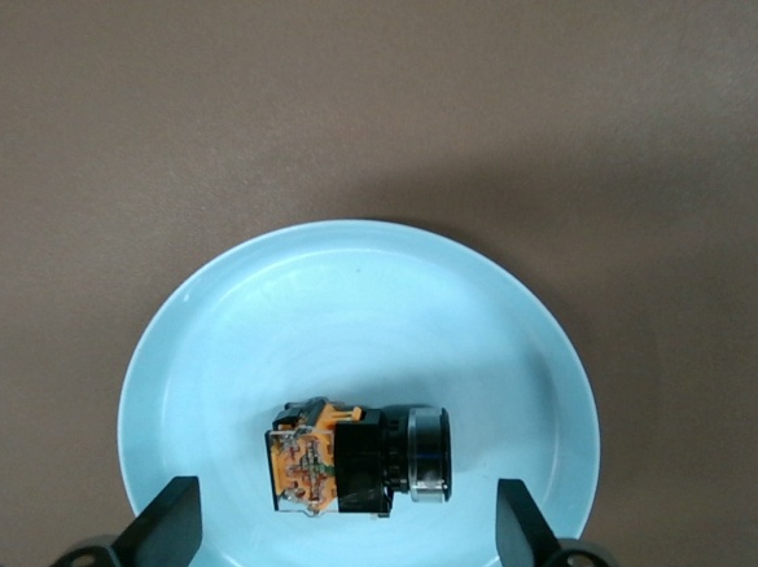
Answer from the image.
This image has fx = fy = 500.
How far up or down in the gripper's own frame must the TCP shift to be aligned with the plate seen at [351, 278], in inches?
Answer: up: 2.9
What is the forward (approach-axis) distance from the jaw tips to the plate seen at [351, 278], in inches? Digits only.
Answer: 1.4
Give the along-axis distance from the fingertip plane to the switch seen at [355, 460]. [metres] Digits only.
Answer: 0.014
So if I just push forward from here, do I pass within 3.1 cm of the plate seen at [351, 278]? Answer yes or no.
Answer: No.
